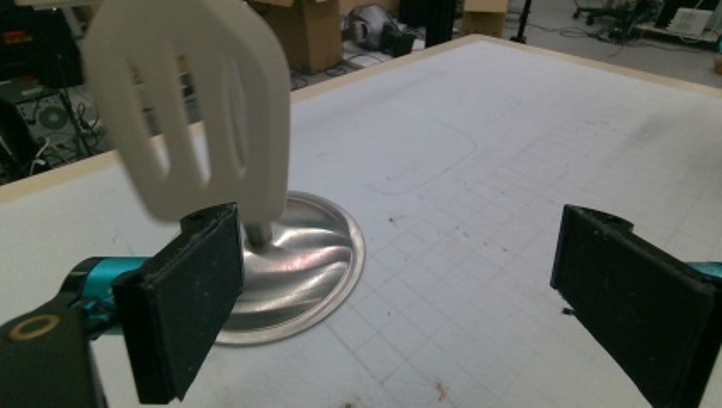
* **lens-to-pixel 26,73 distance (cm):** 200.1
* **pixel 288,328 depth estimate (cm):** 22.3
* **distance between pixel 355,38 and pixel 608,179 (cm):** 240.3
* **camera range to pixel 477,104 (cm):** 47.5
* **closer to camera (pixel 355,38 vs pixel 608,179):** pixel 608,179
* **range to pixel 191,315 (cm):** 6.8
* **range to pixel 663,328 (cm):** 6.2
